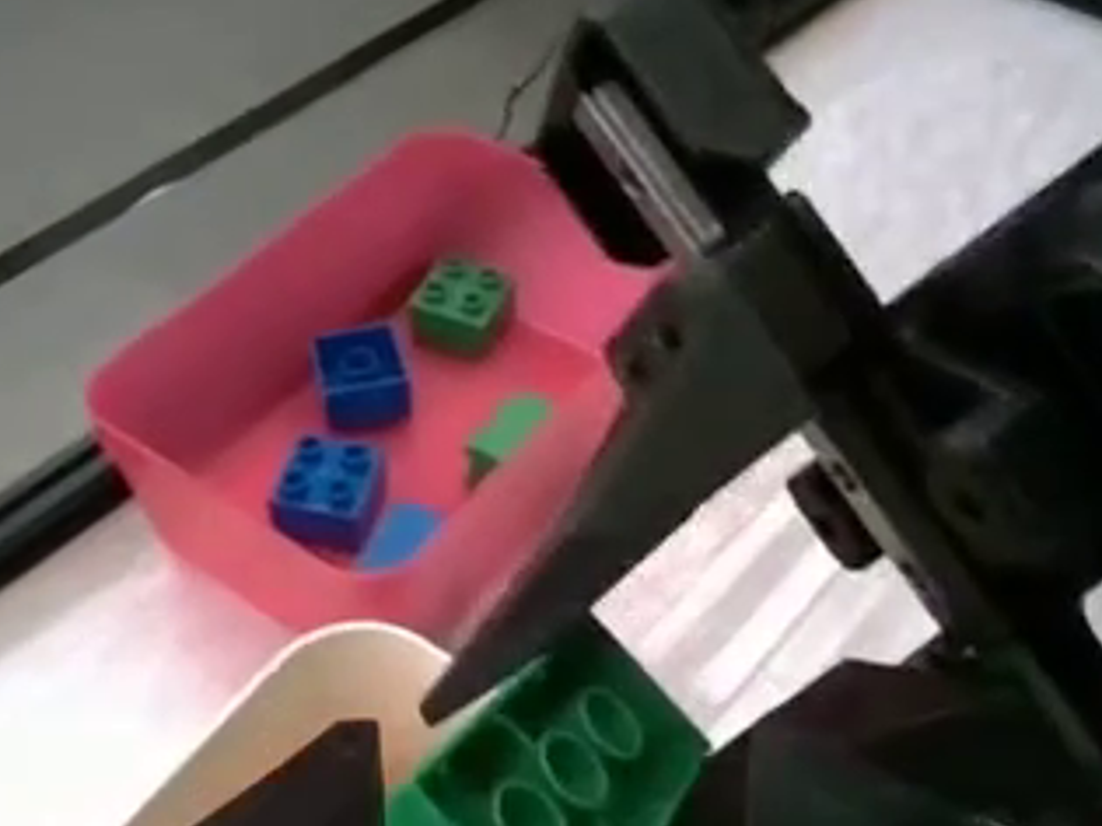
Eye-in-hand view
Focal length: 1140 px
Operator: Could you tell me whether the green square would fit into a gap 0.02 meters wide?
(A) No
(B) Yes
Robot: A
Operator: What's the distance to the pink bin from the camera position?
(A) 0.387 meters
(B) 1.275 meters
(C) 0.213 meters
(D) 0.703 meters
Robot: A
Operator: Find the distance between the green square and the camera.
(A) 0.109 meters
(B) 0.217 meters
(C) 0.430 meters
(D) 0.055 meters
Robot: C
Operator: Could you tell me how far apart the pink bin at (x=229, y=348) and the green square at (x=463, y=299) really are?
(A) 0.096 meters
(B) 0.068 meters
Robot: A
